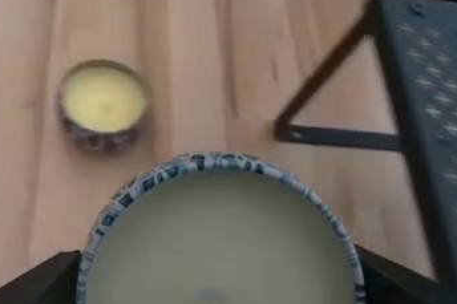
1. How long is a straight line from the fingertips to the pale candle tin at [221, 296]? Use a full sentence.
The pale candle tin at [221, 296] is located 2 centimetres from the end effector's fingertips.
